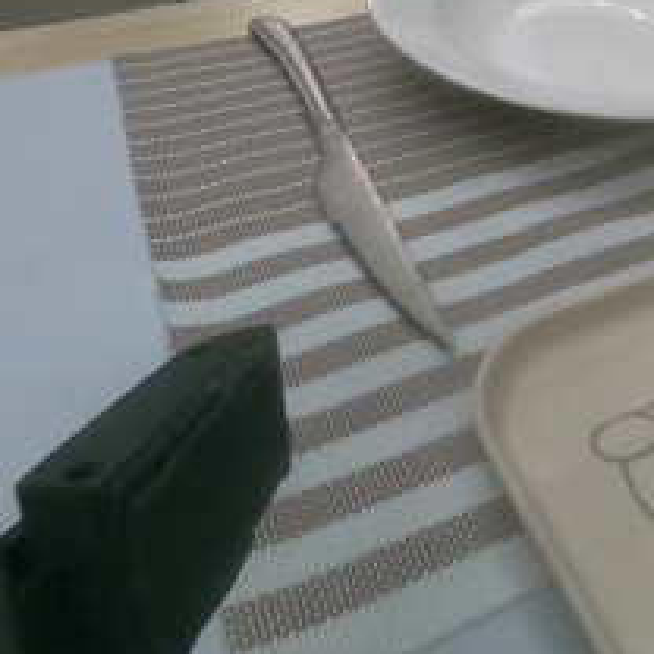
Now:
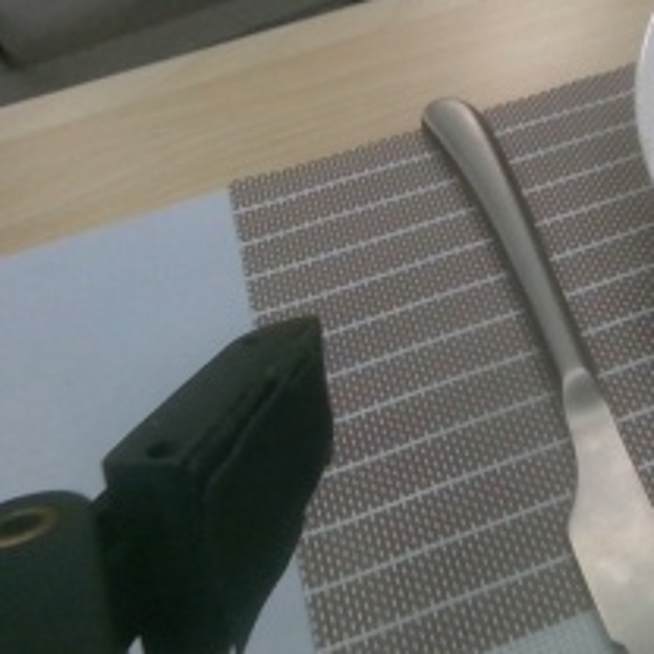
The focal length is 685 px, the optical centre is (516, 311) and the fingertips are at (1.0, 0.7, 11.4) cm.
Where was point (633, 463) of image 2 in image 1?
[362, 162]
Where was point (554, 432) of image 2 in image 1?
[314, 153]
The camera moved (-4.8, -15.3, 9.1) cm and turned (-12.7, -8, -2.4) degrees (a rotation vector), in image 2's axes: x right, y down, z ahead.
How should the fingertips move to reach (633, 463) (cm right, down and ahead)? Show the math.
Match in image 1: (362, 162)
Lens distortion: small
Without the rotation = (362, 162) rotated by (12.7, 8, 2.4) degrees = (462, -8)
Disparity in y = -8 − 463 = -471 px
Pixels from centre = -8 − 311 = -319 px
Depth = (focal length × move down − pixels from centre × move ahead) / disparity = (685 × (-15.3) − (-319) × 9.1) / (-471) = (-10480.5 − (-2902.9)) / (-471) = -7577.6 / (-471) = 16.1 cm
Right of the camera = (x − centre x) × depth / focal length = (633 − 516) × 16.1 / 685 = 2.7 cm
Down from the camera = (y − centre y) × depth / focal length = (463 − 311) × 16.1 / 685 = 3.6 cm
Offset = (right, down, depth) − fingertips = (2.7, 3.6, 16.1) − (1.0, 0.7, 11.4) = (1.7, 2.9, 4.7) cm
Would the fingertips close on that exact spot? no
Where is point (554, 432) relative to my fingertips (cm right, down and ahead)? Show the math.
Match in image 1: (314, 153)
Lens distortion: small
Without the rotation = (314, 153) rotated by (12.7, 8, 2.4) degrees = (413, -18)
Disparity in y = -18 − 432 = -450 px
Pixels from centre = -18 − 311 = -329 px
Depth = (focal length × move down − pixels from centre × move ahead) / disparity = (685 × (-15.3) − (-329) × 9.1) / (-450) = (-10480.5 − (-2993.9)) / (-450) = -7486.6 / (-450) = 16.6 cm
Right of the camera = (x − centre x) × depth / focal length = (554 − 516) × 16.6 / 685 = 0.9 cm
Down from the camera = (y − centre y) × depth / focal length = (432 − 311) × 16.6 / 685 = 2.9 cm
Offset = (right, down, depth) − fingertips = (0.9, 2.9, 16.6) − (1.0, 0.7, 11.4) = (-0.1, 2.2, 5.2) cm
Would the fingertips close on that exact spot? no
